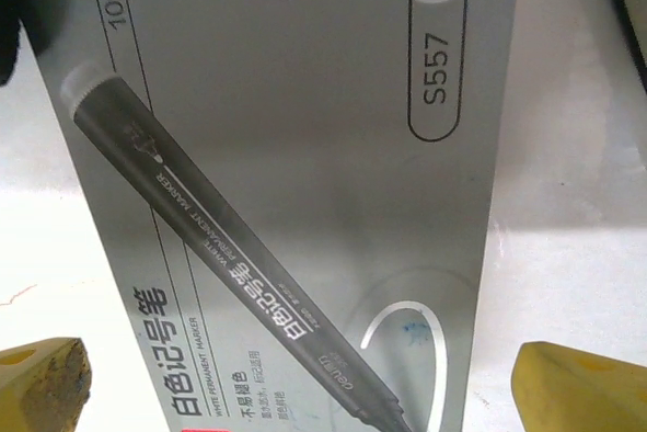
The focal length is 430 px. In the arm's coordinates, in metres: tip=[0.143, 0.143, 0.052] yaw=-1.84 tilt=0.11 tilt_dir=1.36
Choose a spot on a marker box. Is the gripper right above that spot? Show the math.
Marker box: pixel (275, 165)
Where the gripper would land: (303, 338)
Offset right in the image ≈ -0.006 m
Offset up in the image ≈ 0.043 m
Image right, in the arm's axes = (cos(yaw), sin(yaw)) = (cos(-1.84), sin(-1.84)) = (-0.266, -0.964)
Image up, in the arm's axes = (-sin(yaw), cos(yaw)) = (0.964, -0.266)
Move = offset right * image right + offset up * image up = -0.006 * (-0.266, -0.964) + 0.043 * (0.964, -0.266) = (0.043, -0.006) m
Goal = tip + move = (0.143, 0.143) + (0.043, -0.006) = (0.186, 0.137) m
Length of the move = sqrt(0.043^2 + (-0.006)^2) = 0.043 m
Lined up (within 0.02 m)? 0.043 >= 0.02, so no
